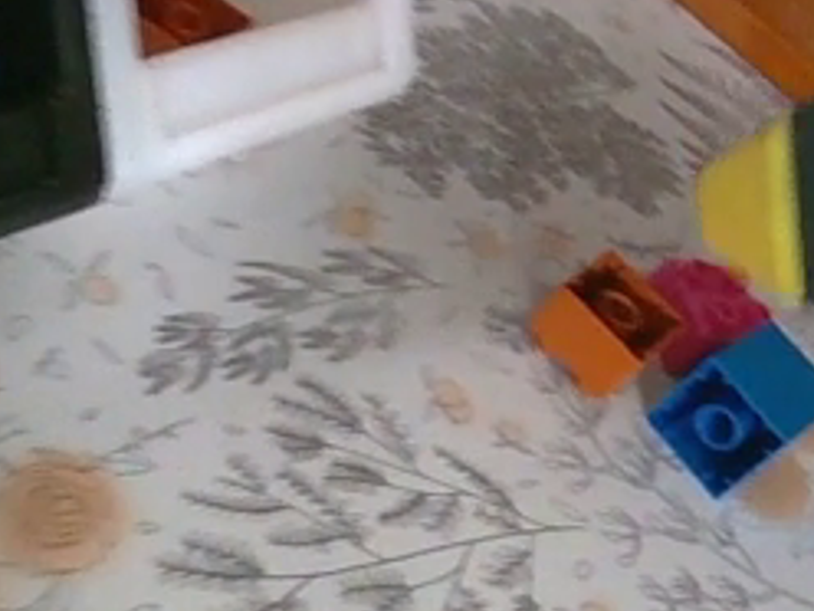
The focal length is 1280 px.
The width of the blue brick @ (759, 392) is 32 millimetres.
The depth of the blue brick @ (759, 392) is 356 millimetres.
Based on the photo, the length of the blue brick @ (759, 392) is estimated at 47 millimetres.
